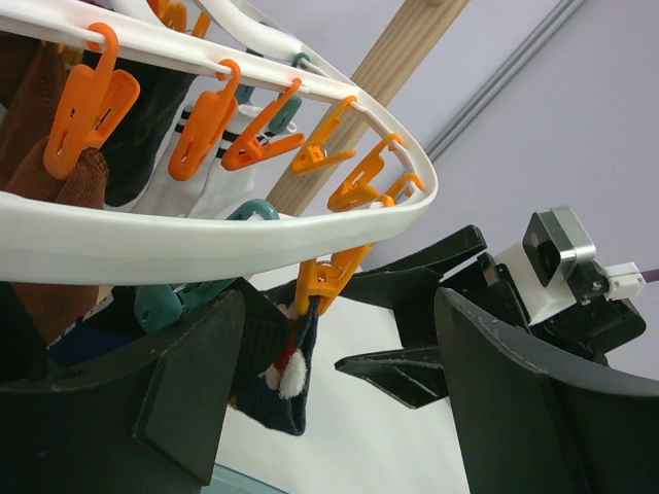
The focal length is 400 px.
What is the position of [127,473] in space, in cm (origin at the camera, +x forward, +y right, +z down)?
(7.3, -3.8, 4.1)

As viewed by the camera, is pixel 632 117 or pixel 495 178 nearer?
pixel 632 117

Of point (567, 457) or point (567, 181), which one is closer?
point (567, 457)

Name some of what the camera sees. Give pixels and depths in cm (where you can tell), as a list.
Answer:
- orange clip (324, 283): 20.0 cm
- navy sock (293, 396)

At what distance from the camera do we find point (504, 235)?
879mm

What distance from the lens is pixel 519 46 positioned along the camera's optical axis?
0.827 metres

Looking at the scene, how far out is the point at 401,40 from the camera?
0.358 meters

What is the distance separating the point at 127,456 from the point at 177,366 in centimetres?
2.3

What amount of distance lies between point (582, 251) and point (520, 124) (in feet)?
2.331

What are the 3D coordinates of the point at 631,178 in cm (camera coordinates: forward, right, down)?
(71.0, 53.1, -12.4)

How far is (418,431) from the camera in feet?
2.608

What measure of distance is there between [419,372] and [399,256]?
2.658ft

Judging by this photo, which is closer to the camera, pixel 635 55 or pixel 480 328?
pixel 480 328

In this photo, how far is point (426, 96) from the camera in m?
0.836

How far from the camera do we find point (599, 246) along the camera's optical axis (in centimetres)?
74.2

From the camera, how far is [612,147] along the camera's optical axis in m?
0.731

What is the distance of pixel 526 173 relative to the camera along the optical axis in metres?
0.844

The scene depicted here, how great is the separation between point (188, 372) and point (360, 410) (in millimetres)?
705
